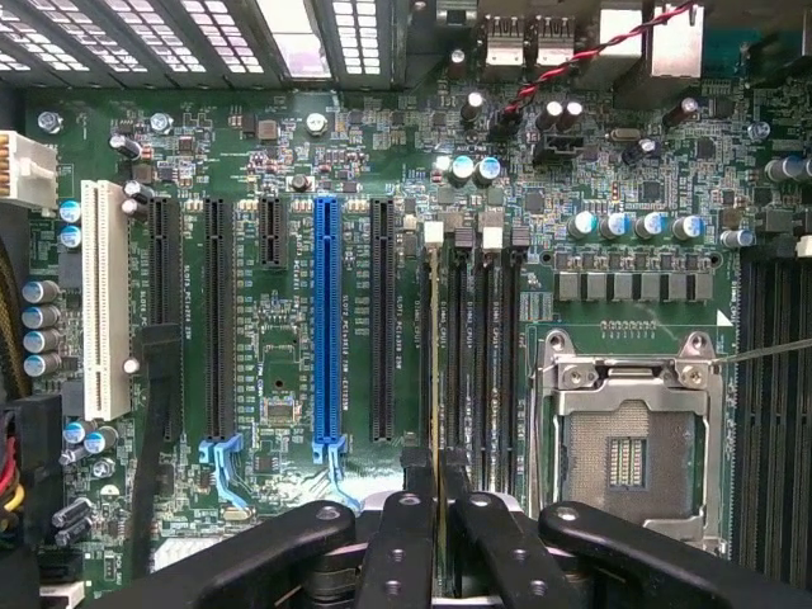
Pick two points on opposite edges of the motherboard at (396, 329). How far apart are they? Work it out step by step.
True size ~ 26.3 cm
Opposite edges: (60, 343), (737, 315)
Size in the image = sqrt((737 - 60)**2 + (343 - 315)**2) = 678 px
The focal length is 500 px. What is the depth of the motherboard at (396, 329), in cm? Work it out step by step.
Distance from the camera = focal length * true size / size in the image = 500 * 26.3 / 678 = 19.4 cm
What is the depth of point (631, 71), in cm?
17.3
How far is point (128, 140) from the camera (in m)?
0.182
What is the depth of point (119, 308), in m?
0.183
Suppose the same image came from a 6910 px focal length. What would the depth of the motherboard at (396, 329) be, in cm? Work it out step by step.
Distance from the camera = focal length * true size / size in the image = 6910 * 26.3 / 678 = 268.0 cm
